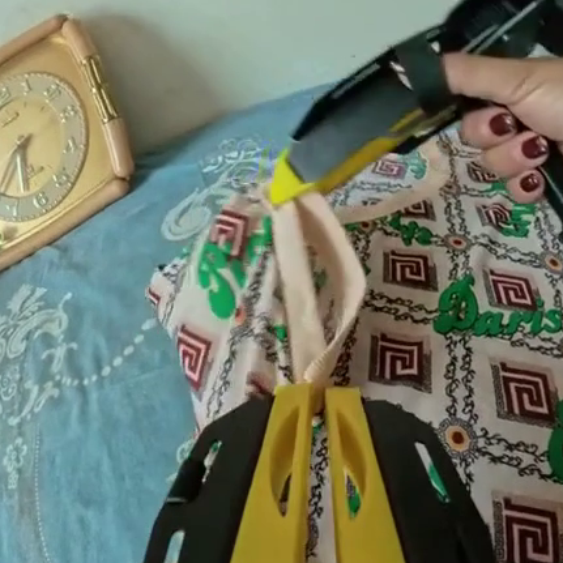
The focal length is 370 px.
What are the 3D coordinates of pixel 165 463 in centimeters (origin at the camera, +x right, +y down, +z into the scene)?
(-8.4, 12.0, 22.4)

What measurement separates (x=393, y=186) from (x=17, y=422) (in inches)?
18.08

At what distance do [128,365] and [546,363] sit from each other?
1.077 ft

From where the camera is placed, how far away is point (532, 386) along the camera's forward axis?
0.609ft

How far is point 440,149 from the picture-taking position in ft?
1.321

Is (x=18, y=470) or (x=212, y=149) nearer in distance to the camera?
(x=18, y=470)

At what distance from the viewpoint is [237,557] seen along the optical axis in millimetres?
57

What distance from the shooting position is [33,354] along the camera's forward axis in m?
0.377

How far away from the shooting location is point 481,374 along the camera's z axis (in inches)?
8.00

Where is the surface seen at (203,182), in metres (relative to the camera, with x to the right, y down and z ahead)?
(-0.107, -0.139, 0.506)

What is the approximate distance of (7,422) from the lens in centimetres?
31.5

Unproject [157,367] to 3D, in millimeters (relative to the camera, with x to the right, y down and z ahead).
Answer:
(-104, 67, 291)

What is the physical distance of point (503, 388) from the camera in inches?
7.52

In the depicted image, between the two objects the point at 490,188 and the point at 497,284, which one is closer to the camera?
the point at 497,284

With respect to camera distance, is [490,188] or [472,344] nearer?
[472,344]

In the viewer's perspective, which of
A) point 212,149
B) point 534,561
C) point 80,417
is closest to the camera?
point 534,561

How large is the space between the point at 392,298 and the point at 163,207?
0.349 m

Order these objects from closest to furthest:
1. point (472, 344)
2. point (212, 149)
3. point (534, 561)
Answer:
point (534, 561) → point (472, 344) → point (212, 149)

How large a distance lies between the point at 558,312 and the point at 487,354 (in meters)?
0.071

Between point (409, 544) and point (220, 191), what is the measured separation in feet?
1.510

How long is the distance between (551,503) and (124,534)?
27.0 centimetres

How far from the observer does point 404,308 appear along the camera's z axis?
25.9 centimetres

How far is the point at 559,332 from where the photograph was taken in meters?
0.207
